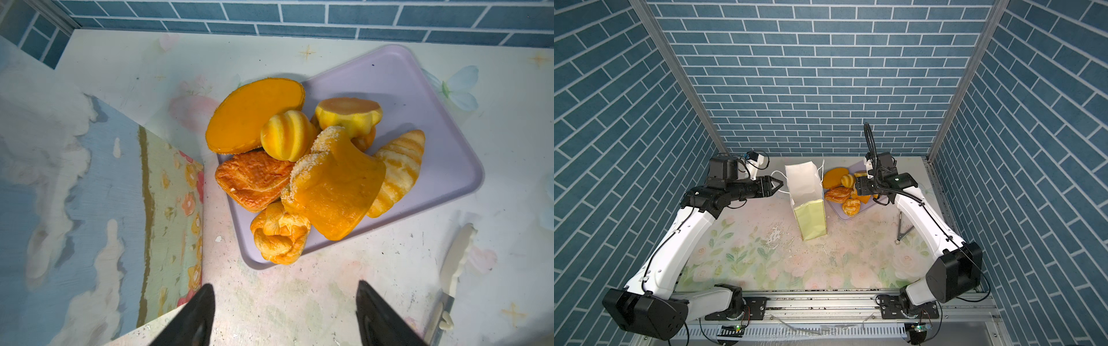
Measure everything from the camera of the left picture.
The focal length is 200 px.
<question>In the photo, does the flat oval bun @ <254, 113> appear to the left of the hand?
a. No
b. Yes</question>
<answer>b</answer>
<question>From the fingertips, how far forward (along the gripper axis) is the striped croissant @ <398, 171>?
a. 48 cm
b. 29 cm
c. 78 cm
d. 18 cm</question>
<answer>d</answer>
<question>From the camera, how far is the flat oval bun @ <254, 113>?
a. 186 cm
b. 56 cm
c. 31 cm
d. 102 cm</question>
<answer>c</answer>
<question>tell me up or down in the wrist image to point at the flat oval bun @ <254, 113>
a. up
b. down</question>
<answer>a</answer>
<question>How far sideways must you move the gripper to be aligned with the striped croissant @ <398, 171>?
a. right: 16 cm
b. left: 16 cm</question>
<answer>a</answer>
